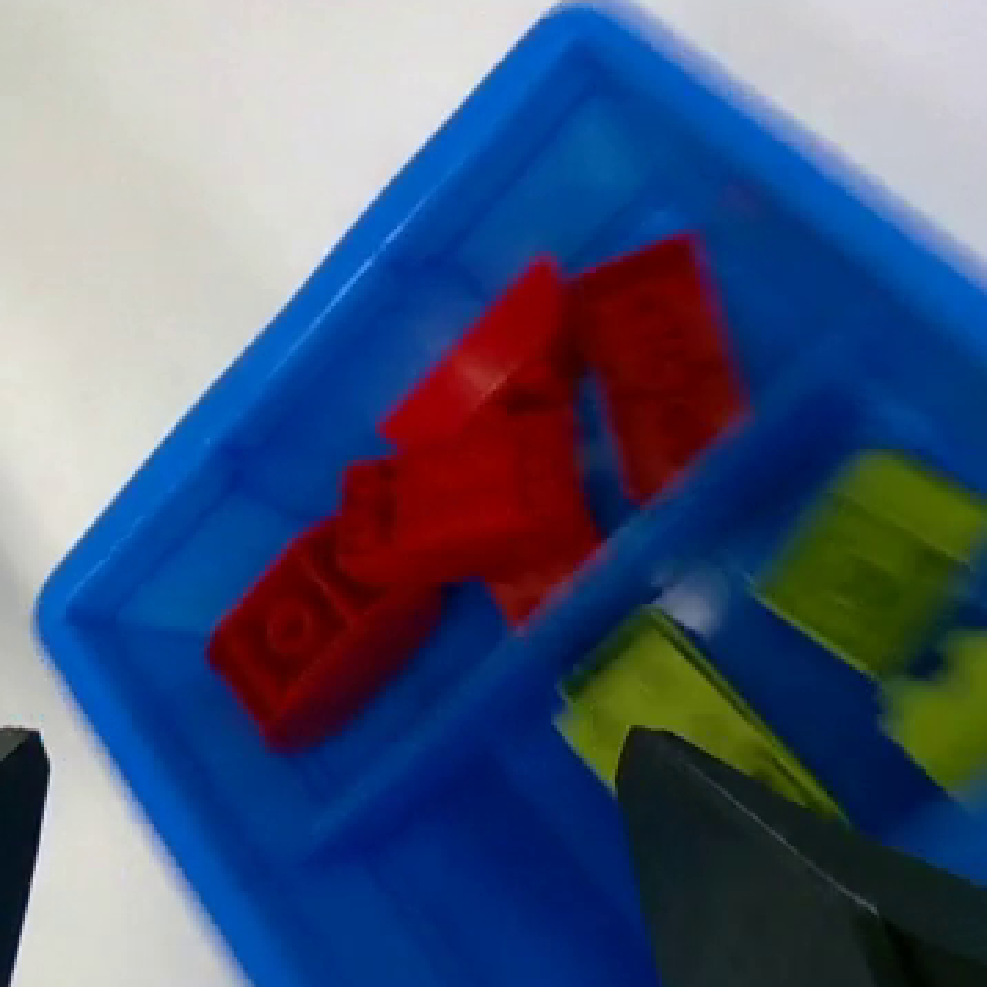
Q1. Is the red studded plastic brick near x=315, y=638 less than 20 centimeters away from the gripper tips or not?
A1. Yes

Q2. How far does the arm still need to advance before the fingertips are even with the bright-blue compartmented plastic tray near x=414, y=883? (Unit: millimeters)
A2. 54 millimeters

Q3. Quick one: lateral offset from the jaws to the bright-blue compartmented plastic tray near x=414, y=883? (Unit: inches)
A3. Right: 0.8 inches

